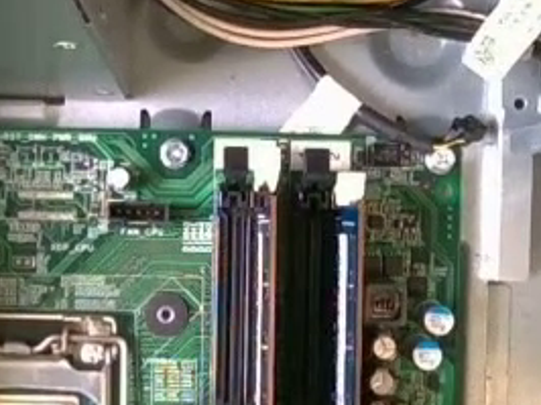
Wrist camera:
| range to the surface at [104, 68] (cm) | 17.5 |
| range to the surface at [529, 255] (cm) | 24.6 |
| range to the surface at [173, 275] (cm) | 21.8 |
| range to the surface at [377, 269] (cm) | 22.3 |
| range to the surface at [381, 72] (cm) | 23.5 |
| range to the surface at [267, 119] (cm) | 23.0 |
